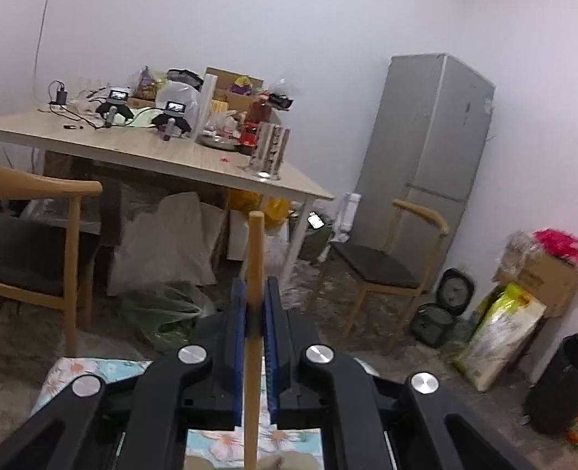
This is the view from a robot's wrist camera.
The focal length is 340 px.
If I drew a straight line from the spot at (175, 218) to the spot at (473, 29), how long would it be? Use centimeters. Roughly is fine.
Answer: 273 centimeters.
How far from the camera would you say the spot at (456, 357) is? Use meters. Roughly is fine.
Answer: 1.58 meters.
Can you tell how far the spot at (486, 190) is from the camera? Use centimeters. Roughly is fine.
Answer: 210 centimeters.
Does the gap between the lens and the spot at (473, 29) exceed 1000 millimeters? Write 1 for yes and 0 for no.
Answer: 1
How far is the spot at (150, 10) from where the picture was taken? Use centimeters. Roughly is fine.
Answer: 166 centimeters.
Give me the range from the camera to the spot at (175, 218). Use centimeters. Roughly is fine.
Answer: 146 centimeters.
